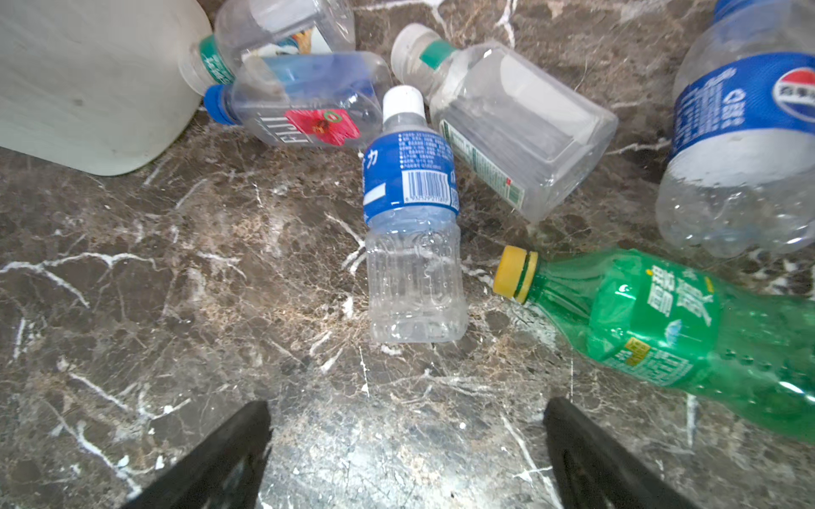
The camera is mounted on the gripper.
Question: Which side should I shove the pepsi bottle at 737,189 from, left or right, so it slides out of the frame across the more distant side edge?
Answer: right

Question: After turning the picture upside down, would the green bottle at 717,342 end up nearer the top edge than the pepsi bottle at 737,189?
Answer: yes

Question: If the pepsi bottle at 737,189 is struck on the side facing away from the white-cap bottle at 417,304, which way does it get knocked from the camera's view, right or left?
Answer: left

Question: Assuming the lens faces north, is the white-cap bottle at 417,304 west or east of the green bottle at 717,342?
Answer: west

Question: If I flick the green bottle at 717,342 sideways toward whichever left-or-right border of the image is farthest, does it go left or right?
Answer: left

